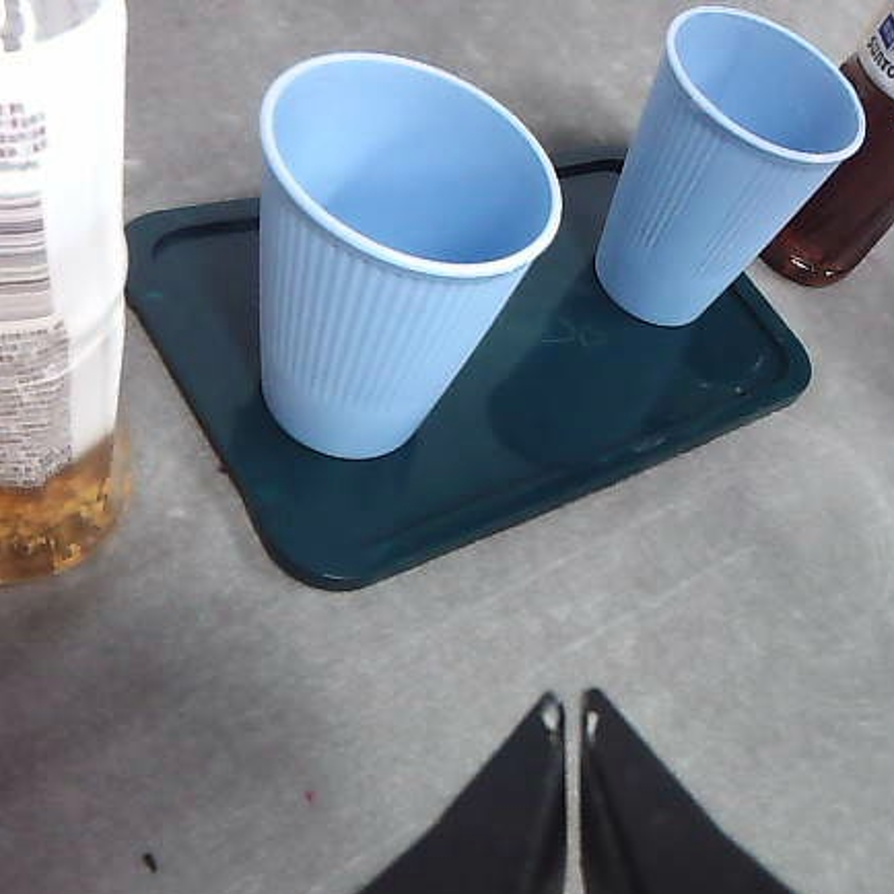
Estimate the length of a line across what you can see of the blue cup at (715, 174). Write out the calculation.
Physical size ≈ 7.0 cm
Edges: (645, 109), (777, 231)
Size in pixels = √((777 − 645)² + (231 − 109)²) = 180 px
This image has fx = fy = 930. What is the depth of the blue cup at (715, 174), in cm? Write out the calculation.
Distance from the camera = focal length × physical size ÷ size in pixels = 930 × 7.0 ÷ 180 = 36.2 cm
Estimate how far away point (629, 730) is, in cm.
10.9
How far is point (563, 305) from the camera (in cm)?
40.8
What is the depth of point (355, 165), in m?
0.29
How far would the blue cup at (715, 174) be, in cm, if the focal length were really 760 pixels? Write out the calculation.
Distance from the camera = focal length × physical size ÷ size in pixels = 760 × 7.0 ÷ 180 = 29.6 cm
